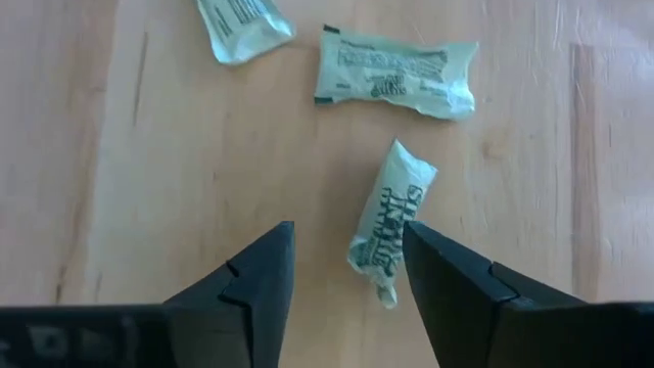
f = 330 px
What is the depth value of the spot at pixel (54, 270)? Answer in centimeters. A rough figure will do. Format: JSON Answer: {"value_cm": 11}
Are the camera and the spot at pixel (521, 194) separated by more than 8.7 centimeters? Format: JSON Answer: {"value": true}
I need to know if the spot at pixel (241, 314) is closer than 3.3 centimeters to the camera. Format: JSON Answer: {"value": false}
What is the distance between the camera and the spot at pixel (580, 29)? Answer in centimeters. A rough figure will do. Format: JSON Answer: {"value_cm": 13}
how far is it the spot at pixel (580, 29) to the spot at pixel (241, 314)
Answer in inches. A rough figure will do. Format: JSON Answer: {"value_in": 6}
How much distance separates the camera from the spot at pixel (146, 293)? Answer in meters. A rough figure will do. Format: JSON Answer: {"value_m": 0.11}
